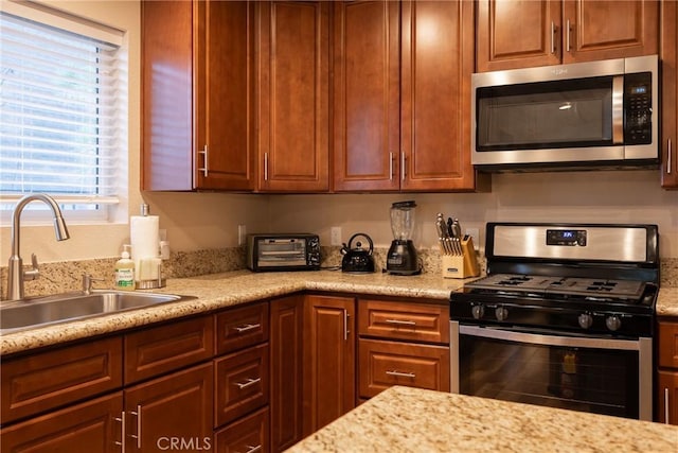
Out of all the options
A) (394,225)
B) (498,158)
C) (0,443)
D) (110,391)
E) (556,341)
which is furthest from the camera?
(394,225)

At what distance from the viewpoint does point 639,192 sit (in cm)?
268

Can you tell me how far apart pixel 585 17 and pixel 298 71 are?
135cm

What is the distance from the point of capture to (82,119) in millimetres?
2541

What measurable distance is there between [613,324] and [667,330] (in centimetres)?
18

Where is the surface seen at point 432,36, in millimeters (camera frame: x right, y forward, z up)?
(445, 2787, 900)

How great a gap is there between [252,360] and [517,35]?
1.82 metres

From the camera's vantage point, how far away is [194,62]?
8.38 feet

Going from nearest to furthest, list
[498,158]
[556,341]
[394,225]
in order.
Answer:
[556,341] → [498,158] → [394,225]

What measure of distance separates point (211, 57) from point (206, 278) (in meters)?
1.03

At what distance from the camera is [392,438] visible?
85cm

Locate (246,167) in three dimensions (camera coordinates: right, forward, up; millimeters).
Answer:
(-454, 2877, 291)

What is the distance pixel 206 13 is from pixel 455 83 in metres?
1.17

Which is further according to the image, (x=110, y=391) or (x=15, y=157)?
(x=15, y=157)

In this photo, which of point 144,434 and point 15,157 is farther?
point 15,157

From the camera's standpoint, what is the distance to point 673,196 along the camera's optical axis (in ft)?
8.58

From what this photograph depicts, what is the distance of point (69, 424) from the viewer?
165 centimetres

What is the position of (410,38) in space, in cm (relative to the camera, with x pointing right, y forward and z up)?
(35, 284, 91)

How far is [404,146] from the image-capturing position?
9.39ft

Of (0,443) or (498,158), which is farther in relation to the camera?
(498,158)

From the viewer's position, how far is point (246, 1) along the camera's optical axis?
287 cm

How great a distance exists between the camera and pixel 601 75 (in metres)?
2.41

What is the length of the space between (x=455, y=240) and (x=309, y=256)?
0.80 metres
